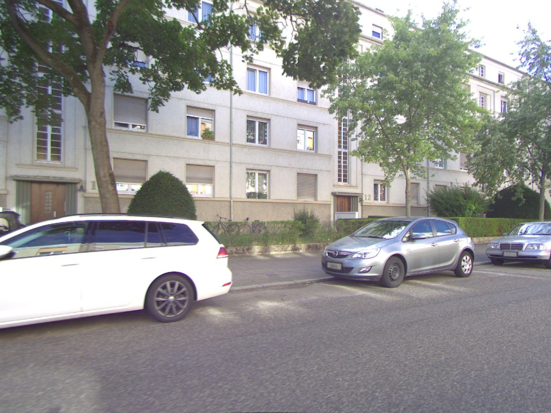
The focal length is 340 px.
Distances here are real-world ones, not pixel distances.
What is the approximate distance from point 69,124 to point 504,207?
2879 centimetres

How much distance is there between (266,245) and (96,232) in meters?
8.18

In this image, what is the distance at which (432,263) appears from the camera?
804cm

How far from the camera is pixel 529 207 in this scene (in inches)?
985

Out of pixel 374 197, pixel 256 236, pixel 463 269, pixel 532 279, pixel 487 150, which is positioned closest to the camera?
pixel 532 279

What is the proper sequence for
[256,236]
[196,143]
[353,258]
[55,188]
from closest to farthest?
[353,258] → [256,236] → [55,188] → [196,143]

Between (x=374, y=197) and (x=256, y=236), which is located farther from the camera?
(x=374, y=197)

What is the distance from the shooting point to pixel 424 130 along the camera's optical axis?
42.9 feet

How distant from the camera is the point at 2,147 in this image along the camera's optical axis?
1400 centimetres

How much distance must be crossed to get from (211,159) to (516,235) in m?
14.1

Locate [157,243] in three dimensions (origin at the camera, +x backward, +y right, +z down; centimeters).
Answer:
(-465, -164, 49)

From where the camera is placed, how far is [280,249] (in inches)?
483

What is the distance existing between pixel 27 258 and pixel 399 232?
678 centimetres

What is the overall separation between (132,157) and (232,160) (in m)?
5.40

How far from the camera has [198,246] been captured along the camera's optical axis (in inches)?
196

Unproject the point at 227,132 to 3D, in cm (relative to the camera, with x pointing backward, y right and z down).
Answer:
(-1925, -275, -404)

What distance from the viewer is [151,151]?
1703 centimetres

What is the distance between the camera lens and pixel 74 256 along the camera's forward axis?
13.4ft

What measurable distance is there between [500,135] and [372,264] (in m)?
19.1

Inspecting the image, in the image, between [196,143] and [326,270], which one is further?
[196,143]

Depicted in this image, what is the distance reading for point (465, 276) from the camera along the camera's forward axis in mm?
7927

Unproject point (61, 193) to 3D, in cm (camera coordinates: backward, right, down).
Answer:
(-1554, -996, -56)

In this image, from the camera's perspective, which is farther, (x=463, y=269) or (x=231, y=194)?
(x=231, y=194)
